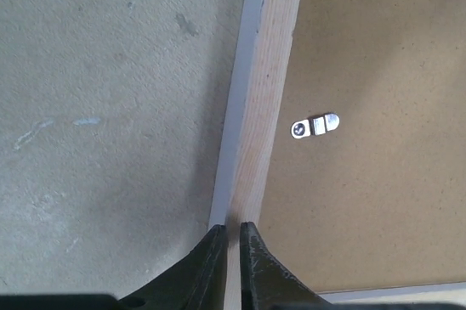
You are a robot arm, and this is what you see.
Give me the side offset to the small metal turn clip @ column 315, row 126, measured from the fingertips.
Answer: right 3.5 centimetres
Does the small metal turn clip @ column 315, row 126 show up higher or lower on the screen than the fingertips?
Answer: higher
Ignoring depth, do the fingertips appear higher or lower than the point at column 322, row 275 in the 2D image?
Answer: higher
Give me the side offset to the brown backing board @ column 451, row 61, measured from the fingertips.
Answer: right 10.7 centimetres
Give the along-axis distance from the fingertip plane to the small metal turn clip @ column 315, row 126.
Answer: ~4.4 centimetres
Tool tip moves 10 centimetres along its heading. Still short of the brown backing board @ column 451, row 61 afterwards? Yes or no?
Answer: no
